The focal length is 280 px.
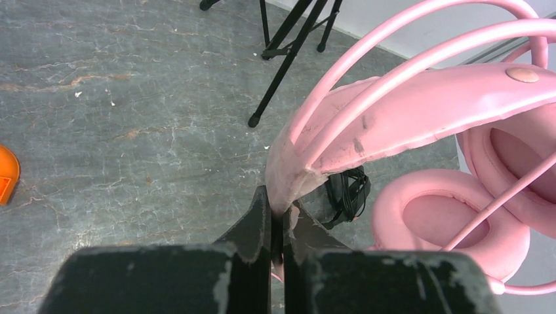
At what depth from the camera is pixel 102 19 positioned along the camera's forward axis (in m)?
0.47

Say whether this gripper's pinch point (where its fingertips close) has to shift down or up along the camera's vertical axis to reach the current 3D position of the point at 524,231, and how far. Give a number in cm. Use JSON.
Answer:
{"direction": "down", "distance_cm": 3.2}

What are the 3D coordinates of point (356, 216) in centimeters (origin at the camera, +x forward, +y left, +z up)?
(53.8, -14.0, -11.1)

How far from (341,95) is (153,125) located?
0.43m

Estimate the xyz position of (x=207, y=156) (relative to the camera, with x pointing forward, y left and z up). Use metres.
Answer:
(0.492, 0.130, 0.003)

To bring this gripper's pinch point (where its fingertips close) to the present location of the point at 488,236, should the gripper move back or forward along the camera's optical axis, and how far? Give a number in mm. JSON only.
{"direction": "forward", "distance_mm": 47}

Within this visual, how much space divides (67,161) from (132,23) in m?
0.26

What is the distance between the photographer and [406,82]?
0.366 ft

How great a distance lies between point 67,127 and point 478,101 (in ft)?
1.62

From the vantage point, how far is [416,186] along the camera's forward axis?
0.23 m

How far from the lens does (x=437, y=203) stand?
0.723 ft

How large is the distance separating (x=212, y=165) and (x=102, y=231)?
7.34 inches

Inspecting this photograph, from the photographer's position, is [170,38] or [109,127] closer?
[109,127]

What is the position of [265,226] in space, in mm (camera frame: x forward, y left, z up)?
(93, 6, -23)

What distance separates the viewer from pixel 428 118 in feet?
0.34

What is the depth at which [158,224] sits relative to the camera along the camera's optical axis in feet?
1.42

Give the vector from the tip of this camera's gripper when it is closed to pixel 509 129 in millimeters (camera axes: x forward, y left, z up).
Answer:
(3, -125, 34)

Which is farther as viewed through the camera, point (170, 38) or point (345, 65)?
point (170, 38)

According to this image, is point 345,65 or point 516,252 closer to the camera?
point 345,65

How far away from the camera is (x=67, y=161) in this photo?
1.315ft

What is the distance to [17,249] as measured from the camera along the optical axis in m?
0.35

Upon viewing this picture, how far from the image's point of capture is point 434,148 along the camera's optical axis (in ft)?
2.55

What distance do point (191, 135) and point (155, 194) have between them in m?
0.12

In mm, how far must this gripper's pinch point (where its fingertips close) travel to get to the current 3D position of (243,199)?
362

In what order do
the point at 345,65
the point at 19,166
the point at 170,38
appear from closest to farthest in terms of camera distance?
the point at 345,65 < the point at 19,166 < the point at 170,38

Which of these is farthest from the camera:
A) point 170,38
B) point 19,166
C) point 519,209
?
point 170,38

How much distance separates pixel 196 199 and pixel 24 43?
1.117 ft
